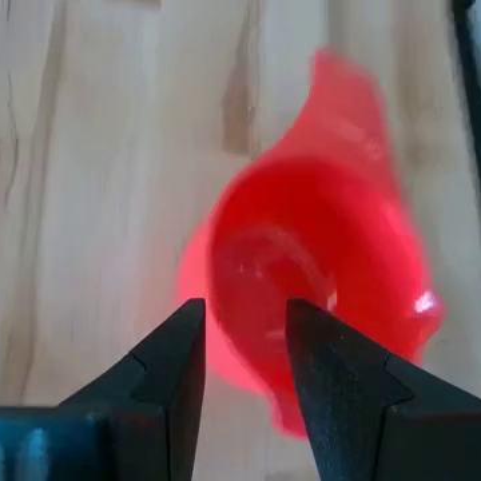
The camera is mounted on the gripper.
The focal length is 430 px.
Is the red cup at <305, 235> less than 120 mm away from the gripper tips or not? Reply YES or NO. YES
